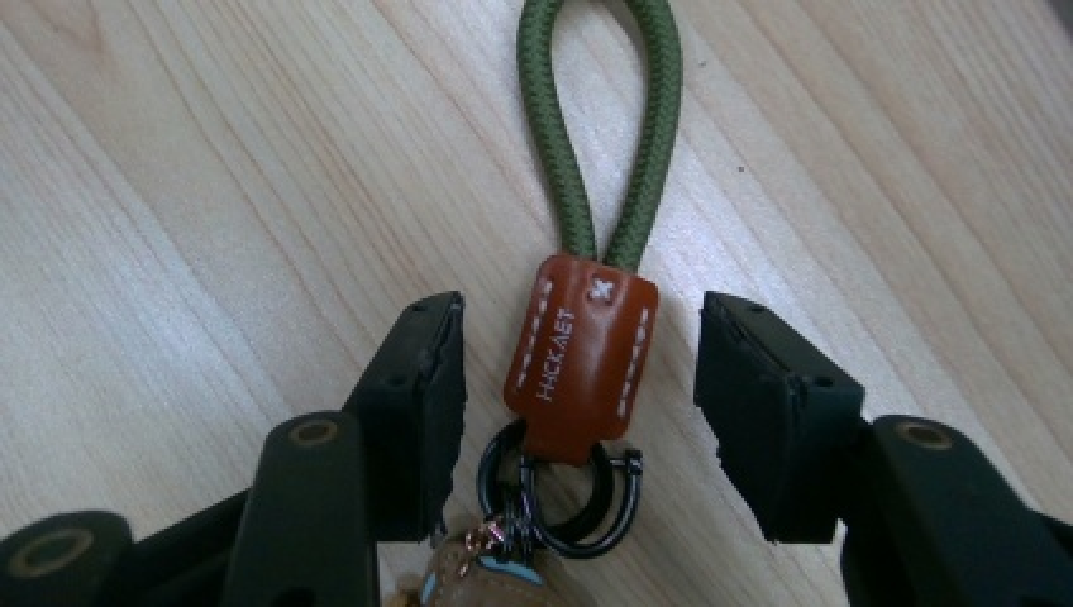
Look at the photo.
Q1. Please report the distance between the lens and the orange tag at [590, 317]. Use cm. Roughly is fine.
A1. Approx. 10 cm.

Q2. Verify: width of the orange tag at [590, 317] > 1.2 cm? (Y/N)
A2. Y.

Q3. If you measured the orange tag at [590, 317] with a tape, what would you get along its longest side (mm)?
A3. Approx. 38 mm.

